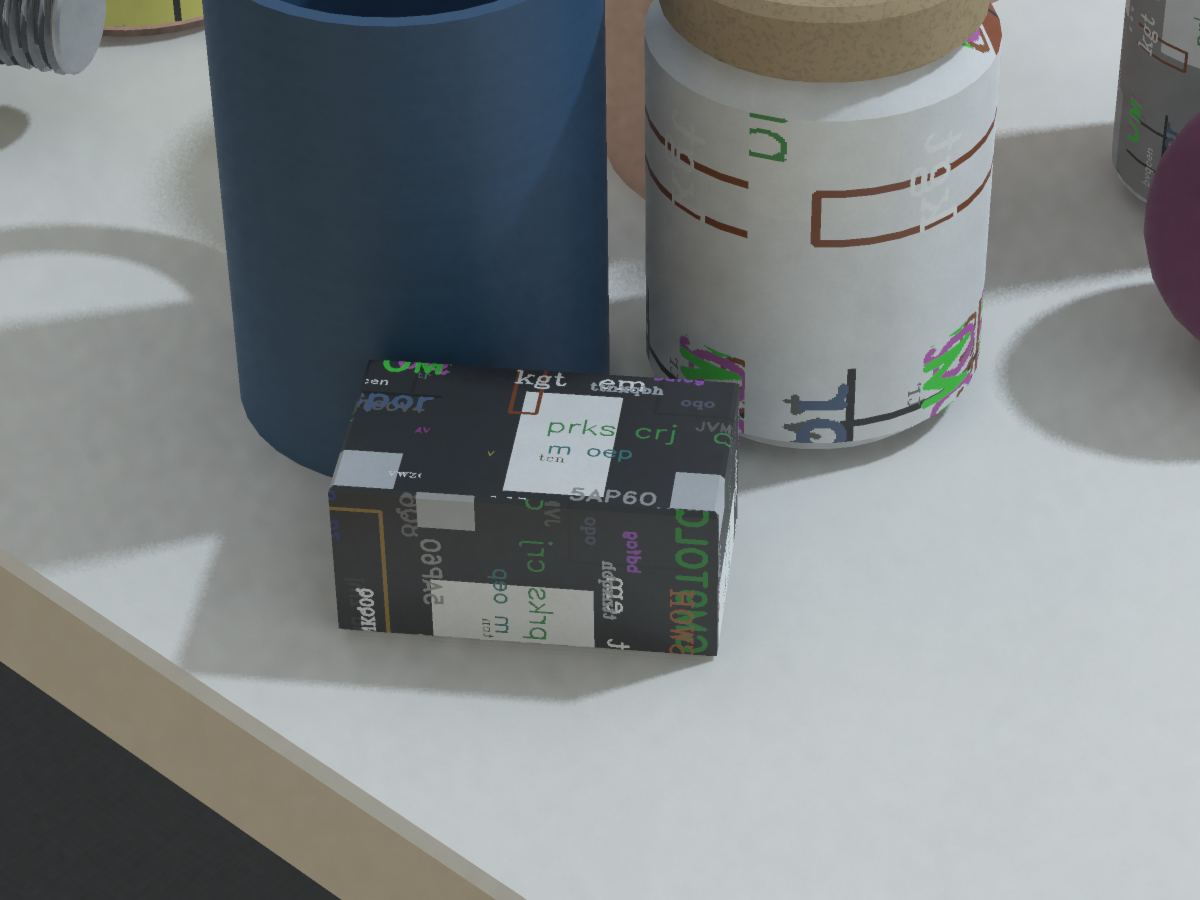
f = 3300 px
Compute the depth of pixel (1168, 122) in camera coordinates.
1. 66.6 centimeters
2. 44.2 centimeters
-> 1
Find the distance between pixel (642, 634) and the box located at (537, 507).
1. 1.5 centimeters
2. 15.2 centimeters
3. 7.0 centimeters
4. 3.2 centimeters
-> 4
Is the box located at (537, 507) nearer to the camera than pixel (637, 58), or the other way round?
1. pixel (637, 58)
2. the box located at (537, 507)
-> 2
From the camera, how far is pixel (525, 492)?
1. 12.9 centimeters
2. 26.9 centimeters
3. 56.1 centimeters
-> 3
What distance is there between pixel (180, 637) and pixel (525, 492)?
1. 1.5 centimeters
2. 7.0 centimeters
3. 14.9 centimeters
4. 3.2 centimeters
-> 2
